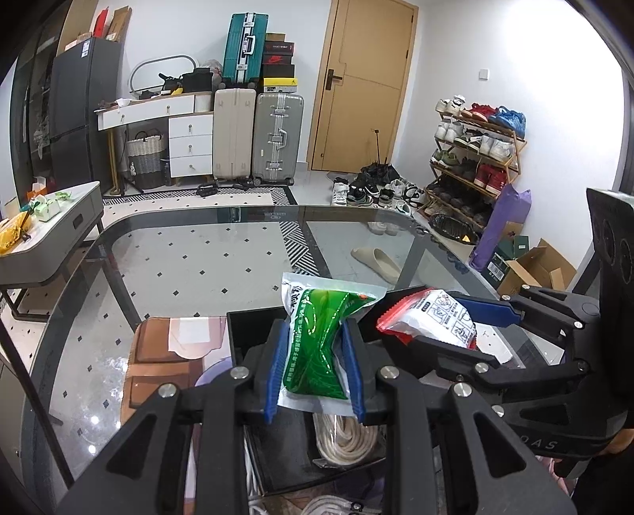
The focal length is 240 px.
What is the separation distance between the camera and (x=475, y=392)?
6.0 cm

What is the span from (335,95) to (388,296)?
2.362 m

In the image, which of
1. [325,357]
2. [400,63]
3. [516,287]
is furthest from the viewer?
[400,63]

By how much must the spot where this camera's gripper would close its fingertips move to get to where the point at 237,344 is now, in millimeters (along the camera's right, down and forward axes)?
(-58, 26, 38)

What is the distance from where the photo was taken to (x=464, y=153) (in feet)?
4.674

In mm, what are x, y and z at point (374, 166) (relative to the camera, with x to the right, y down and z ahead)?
(585, -976, 2262)

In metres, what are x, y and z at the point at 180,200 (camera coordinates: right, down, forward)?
(-0.931, -0.431, 1.447)

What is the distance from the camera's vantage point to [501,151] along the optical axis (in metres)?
1.003

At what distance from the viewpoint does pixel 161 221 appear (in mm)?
416

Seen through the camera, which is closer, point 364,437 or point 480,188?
point 364,437

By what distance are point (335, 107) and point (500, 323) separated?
7.913 ft

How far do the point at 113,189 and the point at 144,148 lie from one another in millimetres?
519

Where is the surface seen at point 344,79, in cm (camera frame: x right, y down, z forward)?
(26.7, -174.5, 181.8)

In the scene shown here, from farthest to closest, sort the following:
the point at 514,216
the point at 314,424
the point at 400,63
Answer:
1. the point at 400,63
2. the point at 514,216
3. the point at 314,424

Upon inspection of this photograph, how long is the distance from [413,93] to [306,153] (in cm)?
135.2

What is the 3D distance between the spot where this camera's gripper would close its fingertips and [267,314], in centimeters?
4.9

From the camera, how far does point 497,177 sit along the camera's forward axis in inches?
43.41

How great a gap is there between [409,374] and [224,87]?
1.923 metres

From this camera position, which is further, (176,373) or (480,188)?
(480,188)

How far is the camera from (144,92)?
1.129 meters

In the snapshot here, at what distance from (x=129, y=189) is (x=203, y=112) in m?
0.937

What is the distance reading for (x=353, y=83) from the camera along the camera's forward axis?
185.7 cm

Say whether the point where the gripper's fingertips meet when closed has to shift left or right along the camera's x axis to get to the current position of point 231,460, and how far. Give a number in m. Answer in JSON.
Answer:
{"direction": "left", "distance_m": 0.020}

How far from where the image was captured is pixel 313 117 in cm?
201.5

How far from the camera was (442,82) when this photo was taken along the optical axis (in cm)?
153.7

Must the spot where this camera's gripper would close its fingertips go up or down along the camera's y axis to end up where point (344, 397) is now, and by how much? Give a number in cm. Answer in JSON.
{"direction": "down", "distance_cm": 3.4}

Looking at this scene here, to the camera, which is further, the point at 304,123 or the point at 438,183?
the point at 304,123
